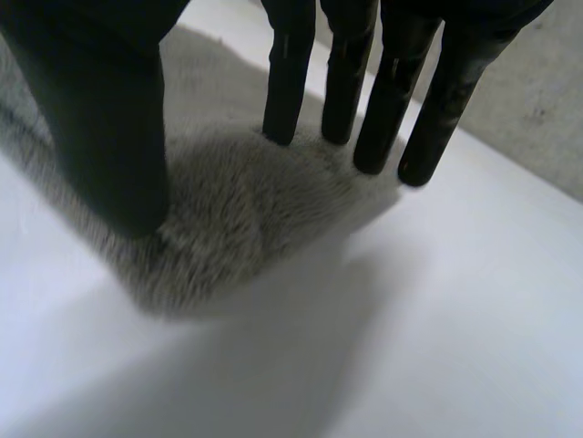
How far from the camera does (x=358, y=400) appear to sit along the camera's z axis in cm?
13.4

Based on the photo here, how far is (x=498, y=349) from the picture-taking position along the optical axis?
0.185m

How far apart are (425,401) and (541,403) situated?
0.234ft

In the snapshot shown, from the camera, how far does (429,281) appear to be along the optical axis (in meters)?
0.205

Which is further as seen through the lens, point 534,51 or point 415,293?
point 534,51

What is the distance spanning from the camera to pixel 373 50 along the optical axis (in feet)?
2.160

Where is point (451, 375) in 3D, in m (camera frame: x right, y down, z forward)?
(0.073, 0.071, 0.160)

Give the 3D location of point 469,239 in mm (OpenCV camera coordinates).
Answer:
(134, 17, 264)

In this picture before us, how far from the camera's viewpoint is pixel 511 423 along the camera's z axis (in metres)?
0.153

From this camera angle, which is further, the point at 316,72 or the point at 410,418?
the point at 316,72

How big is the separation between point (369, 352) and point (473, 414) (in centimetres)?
4.9

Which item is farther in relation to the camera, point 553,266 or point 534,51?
point 534,51

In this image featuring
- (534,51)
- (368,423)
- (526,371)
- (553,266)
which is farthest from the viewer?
(534,51)

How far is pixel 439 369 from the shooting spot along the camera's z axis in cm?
16.0

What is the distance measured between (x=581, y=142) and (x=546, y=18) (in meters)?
0.179

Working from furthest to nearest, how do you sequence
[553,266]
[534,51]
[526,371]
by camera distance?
[534,51] > [553,266] > [526,371]

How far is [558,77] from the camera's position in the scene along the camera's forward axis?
0.499 m

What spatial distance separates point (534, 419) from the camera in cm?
16.0

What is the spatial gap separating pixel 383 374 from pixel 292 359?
40mm

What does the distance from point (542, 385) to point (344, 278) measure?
0.113 m

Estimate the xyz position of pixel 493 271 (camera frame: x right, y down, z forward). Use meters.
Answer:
(0.140, 0.038, 0.243)

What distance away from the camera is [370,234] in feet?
0.706

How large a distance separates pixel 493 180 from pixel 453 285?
0.264m
